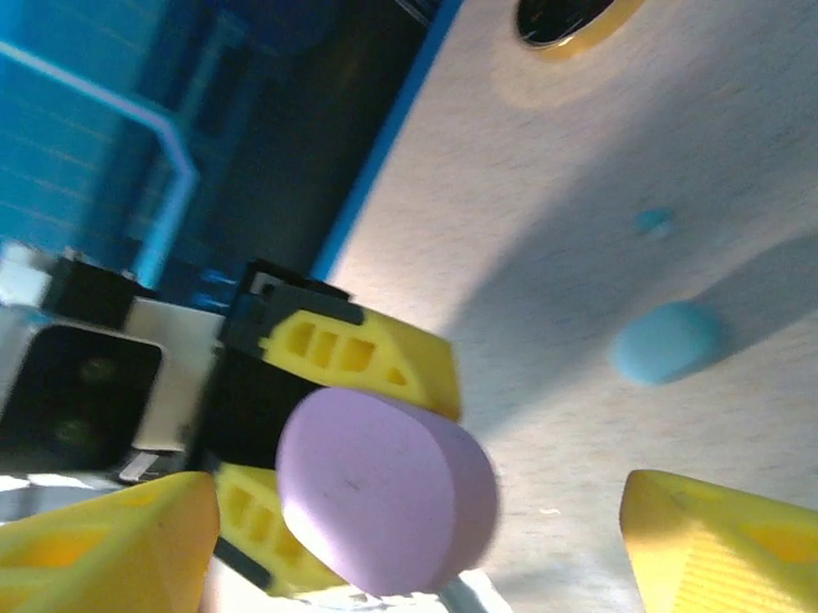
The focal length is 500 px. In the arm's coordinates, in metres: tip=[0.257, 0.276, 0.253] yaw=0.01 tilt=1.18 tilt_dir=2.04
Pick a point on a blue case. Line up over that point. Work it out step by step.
Blue case: pixel (665, 342)
Going straight down, the gripper lands at: (453, 502)
Offset right in the picture ~ -0.022 m (as if seen from straight overhead; perspective puts the point's pixel right of the landing spot)
Offset up in the picture ~ 0.109 m
Picture right, in the arm's axes = (cos(yaw), sin(yaw)) = (cos(0.01), sin(0.01)) = (1.000, 0.010)
Picture up, in the arm's axes = (-sin(yaw), cos(yaw)) = (-0.010, 1.000)
Move = offset right * picture right + offset up * picture up = -0.022 * (1.000, 0.010) + 0.109 * (-0.010, 1.000) = (-0.023, 0.109) m
Goal = tip + move = (0.257, 0.276) + (-0.023, 0.109) = (0.234, 0.385) m
Distance to move = sqrt((-0.023)**2 + 0.109**2) = 0.111 m
Lined up before moving (within 0.02 m)? 0.111 >= 0.02, so no
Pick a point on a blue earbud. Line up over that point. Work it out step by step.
Blue earbud: pixel (655, 222)
Going straight down, the gripper lands at: (453, 502)
Offset right in the picture ~ -0.011 m (as if seen from straight overhead; perspective puts the point's pixel right of the landing spot)
Offset up in the picture ~ 0.197 m
Picture right, in the arm's axes = (cos(yaw), sin(yaw)) = (cos(0.01), sin(0.01)) = (1.000, 0.010)
Picture up, in the arm's axes = (-sin(yaw), cos(yaw)) = (-0.010, 1.000)
Move = offset right * picture right + offset up * picture up = -0.011 * (1.000, 0.010) + 0.197 * (-0.010, 1.000) = (-0.013, 0.197) m
Goal = tip + move = (0.257, 0.276) + (-0.013, 0.197) = (0.244, 0.473) m
Distance to move = sqrt((-0.013)**2 + 0.197**2) = 0.197 m
Lined up before moving (within 0.02 m)? 0.197 >= 0.02, so no
